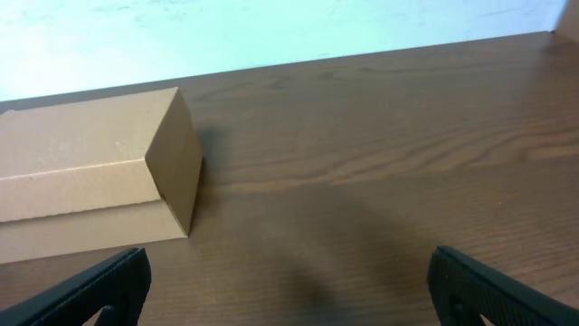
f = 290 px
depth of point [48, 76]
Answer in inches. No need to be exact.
23 inches.
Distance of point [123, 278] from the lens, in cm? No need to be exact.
8 centimeters.
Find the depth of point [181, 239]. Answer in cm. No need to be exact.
29 centimeters.
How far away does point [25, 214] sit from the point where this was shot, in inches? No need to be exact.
9 inches.
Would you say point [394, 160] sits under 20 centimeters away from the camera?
No.
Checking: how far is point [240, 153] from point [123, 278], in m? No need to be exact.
0.31 meters.
